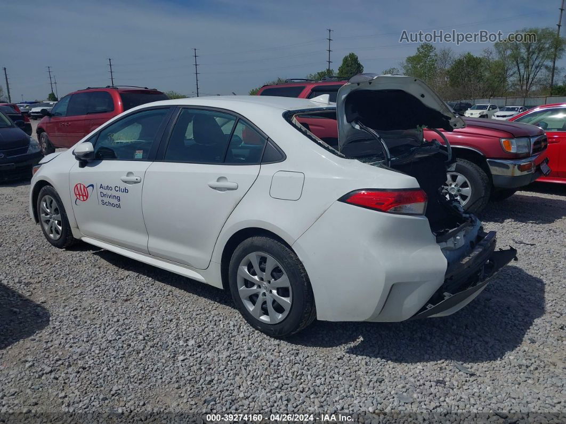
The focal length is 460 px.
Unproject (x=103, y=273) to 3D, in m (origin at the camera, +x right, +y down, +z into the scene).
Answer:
(-1.75, 0.60, 4.52)

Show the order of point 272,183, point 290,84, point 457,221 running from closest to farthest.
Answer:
point 272,183 → point 457,221 → point 290,84

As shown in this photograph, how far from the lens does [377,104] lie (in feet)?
11.9

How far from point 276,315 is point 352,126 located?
1.45m

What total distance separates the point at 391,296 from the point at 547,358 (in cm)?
121

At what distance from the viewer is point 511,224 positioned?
6133mm

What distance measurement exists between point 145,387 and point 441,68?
202ft

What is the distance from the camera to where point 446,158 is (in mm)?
4277

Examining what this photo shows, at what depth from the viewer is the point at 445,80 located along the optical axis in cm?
5641

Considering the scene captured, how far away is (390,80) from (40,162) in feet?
13.3

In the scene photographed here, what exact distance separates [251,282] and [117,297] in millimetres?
1405

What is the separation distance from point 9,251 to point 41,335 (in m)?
2.18

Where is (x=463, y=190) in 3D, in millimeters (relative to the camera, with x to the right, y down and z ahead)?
(2363, -286, 6090)

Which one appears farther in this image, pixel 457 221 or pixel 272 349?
pixel 457 221

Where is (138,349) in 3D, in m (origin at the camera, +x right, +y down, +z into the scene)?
(-1.00, 0.95, 3.21)

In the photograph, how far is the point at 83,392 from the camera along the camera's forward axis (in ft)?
9.09

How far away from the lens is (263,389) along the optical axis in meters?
2.80

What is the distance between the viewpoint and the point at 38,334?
3398 mm

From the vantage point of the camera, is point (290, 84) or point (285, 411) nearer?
point (285, 411)

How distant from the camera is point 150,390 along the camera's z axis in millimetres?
2793

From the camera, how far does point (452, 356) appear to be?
312cm

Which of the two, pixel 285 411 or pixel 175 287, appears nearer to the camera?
pixel 285 411

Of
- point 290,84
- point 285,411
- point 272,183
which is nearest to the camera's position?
point 285,411
